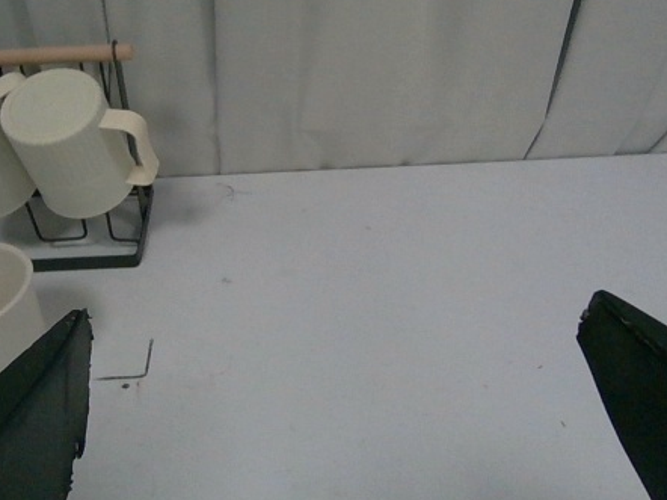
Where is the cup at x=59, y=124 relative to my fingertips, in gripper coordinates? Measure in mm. 153 millimeters to the left; 110 millimeters down; 309 millimeters forward
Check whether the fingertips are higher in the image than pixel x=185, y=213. no
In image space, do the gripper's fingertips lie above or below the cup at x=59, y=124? below
